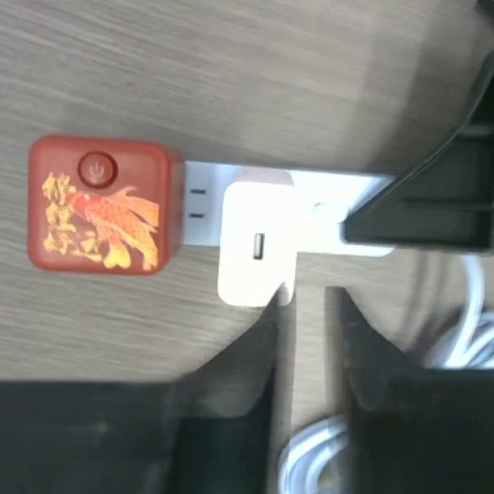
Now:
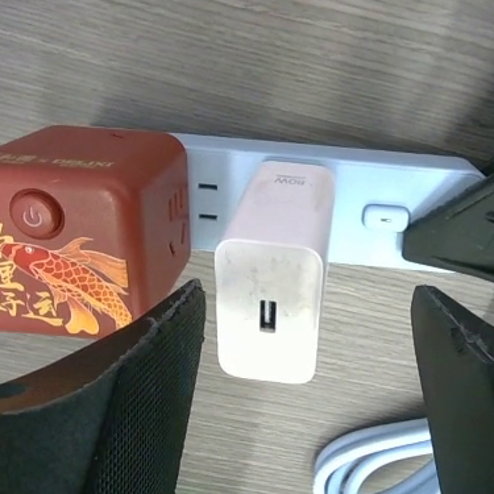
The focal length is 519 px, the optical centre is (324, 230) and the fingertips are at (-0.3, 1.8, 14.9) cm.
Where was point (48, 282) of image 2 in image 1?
[96, 223]
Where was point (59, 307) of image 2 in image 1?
[101, 245]
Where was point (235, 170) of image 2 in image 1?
[220, 177]
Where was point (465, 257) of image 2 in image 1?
[388, 234]
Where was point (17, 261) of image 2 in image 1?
[75, 206]
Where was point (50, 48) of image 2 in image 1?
[74, 100]
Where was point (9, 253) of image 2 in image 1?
[71, 200]
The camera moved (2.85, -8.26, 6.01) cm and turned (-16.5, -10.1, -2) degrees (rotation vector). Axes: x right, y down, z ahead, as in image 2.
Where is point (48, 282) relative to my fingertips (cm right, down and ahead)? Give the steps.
In image 1: (96, 223)
Lens distortion: small
Without the rotation = (96, 223) rotated by (16.5, 10.1, 2) degrees = (194, 67)
Disparity in y = 67 − 282 = -215 px
Pixels from centre = 67 − 230 = -163 px
Depth = (focal length × move down − pixels from centre × move ahead) / disparity = (519 × (-8.26) − (-163) × 6.01) / (-215) = (-4286.94 − (-979.63)) / (-215) = -3307.31 / (-215) = 15.4 cm
Right of the camera = (x − centre x) × depth / focal length = (48 − 324) × 15.4 / 519 = -8.2 cm
Down from the camera = (y − centre y) × depth / focal length = (282 − 230) × 15.4 / 519 = 1.5 cm
From the fingertips = (right, down, depth) − fingertips = (-8.2, 1.5, 15.4) − (-0.3, 1.8, 14.9) = (-7.9, -0.3, 0.5) cm
If I closed now, would that point be between the fingertips? no
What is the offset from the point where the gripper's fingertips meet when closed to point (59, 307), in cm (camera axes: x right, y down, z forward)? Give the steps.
In image 1: (101, 245)
Lens distortion: small
Without the rotation = (101, 245) rotated by (16.5, 10.1, 2) degrees = (200, 89)
Disparity in y = 89 − 307 = -218 px
Pixels from centre = 89 − 230 = -141 px
Depth = (focal length × move down − pixels from centre × move ahead) / disparity = (519 × (-8.26) − (-141) × 6.01) / (-218) = (-4286.94 − (-847.41)) / (-218) = -3439.53 / (-218) = 15.8 cm
Right of the camera = (x − centre x) × depth / focal length = (59 − 324) × 15.8 / 519 = -8.1 cm
Down from the camera = (y − centre y) × depth / focal length = (307 − 230) × 15.8 / 519 = 2.3 cm
From the fingertips = (right, down, depth) − fingertips = (-8.1, 2.3, 15.8) − (-0.3, 1.8, 14.9) = (-7.8, 0.5, 0.9) cm
If I closed now, would that point be between the fingertips? no
